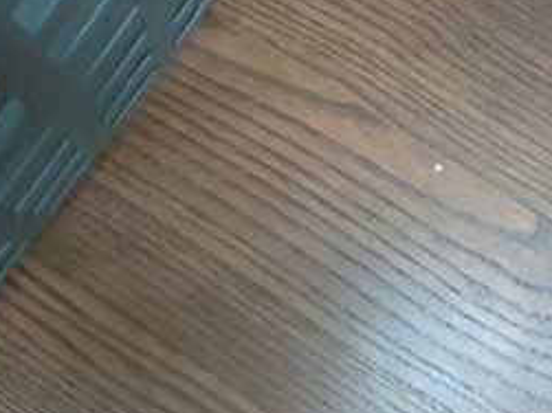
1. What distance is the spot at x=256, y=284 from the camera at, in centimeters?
28.3 cm
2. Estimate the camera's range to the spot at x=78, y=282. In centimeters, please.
28.2 cm
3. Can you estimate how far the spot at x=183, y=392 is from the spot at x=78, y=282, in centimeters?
6.1 cm
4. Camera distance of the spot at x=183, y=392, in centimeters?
27.8 cm
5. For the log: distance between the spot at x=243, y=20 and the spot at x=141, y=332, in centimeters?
13.3 cm
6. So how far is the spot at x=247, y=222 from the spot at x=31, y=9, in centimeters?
15.3 cm
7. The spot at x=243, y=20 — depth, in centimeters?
29.5 cm
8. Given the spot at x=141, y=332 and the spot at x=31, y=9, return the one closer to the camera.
The spot at x=31, y=9
